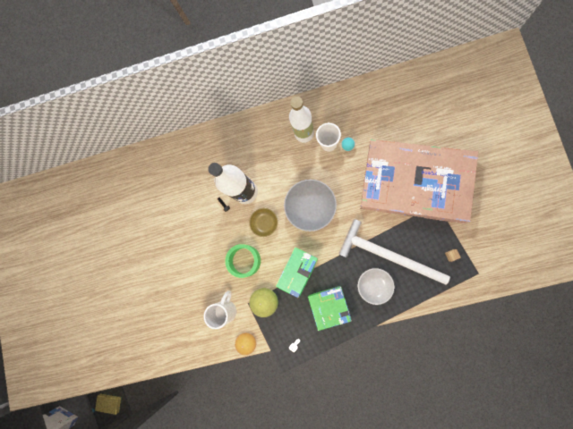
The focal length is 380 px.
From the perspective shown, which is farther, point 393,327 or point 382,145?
point 393,327

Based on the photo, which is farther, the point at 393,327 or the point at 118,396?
the point at 118,396

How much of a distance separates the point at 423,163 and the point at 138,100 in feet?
2.568

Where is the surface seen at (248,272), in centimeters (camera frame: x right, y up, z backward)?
(-10.9, -16.5, -107.4)

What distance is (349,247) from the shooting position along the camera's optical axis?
3.500 ft

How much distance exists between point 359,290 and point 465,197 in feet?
1.247

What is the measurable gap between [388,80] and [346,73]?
0.129 meters

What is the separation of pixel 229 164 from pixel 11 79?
5.793ft

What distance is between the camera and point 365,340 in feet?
5.571

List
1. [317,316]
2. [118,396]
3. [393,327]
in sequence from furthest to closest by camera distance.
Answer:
[118,396], [393,327], [317,316]

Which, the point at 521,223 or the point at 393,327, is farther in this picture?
the point at 393,327

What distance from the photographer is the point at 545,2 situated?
176.6 centimetres

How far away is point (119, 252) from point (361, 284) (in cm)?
75.3

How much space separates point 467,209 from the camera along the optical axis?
1.011m

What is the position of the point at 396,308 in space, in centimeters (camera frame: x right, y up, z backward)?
(30.8, -26.5, -105.3)

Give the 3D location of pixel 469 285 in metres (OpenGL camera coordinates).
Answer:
(0.506, -0.197, -1.037)

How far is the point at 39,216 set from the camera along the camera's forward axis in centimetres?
123.6

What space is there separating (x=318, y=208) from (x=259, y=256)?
0.740 ft

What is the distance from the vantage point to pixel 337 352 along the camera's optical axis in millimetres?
1708

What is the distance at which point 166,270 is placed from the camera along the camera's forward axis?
3.796ft

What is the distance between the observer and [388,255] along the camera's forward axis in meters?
1.049

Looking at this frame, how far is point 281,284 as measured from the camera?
103.0 centimetres

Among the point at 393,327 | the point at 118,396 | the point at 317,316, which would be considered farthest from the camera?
the point at 118,396
